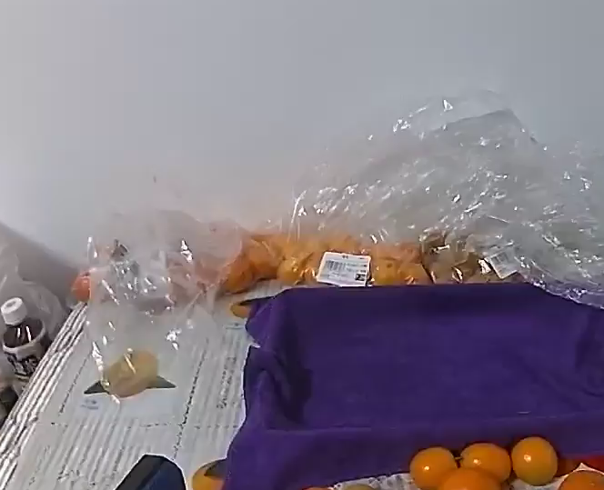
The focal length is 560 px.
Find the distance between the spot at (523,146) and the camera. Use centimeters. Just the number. 62.5
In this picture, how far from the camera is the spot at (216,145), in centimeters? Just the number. 68.3
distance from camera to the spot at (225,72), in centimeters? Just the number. 64.0
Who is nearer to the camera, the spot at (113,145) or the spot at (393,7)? spot at (393,7)
